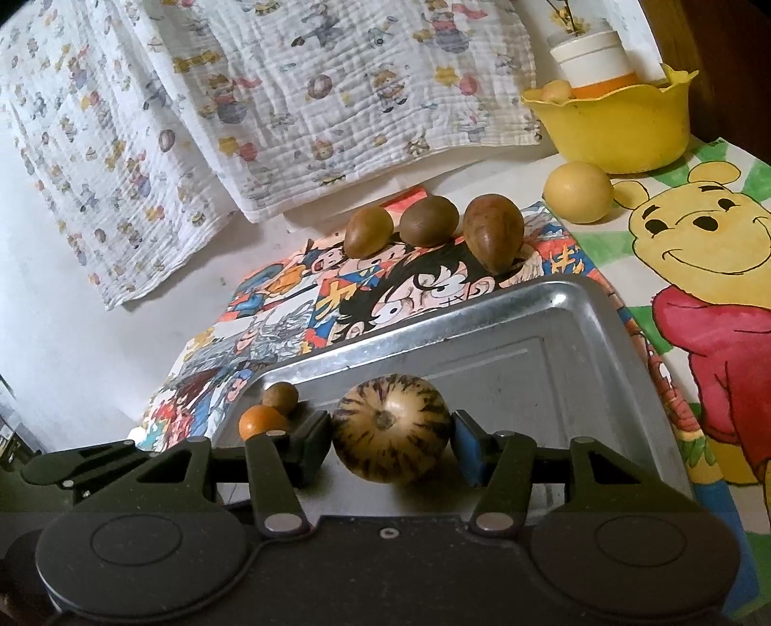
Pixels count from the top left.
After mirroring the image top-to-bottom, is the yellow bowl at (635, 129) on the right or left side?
Right.

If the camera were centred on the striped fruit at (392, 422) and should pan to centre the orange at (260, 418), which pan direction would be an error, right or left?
Right.

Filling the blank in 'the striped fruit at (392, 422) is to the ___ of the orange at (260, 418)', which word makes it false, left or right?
Left.

